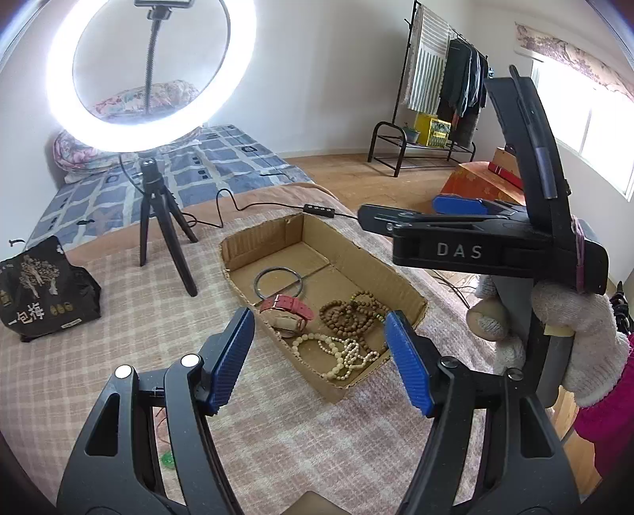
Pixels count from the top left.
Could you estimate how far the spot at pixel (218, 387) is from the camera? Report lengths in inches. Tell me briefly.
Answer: It's about 2.7 inches away.
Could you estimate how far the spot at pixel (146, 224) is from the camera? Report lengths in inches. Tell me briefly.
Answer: It's about 12.3 inches away.
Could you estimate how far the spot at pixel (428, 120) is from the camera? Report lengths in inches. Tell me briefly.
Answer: It's about 68.0 inches away.
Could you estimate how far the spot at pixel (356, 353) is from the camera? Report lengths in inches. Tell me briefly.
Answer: It's about 10.8 inches away.
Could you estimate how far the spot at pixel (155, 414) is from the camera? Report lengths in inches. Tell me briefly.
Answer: It's about 7.1 inches away.
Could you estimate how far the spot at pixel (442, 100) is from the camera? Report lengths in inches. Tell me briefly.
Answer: It's about 70.9 inches away.
